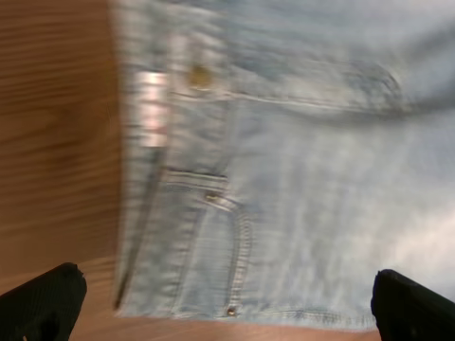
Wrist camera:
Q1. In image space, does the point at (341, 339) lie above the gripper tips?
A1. No.

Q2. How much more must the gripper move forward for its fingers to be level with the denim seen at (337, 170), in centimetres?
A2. 17.0cm along the approach axis.

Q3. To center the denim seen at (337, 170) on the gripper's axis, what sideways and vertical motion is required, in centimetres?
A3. It's 9.5cm to the right and 4.5cm down in the gripper's frame.

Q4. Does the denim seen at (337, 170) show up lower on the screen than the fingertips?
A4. No.

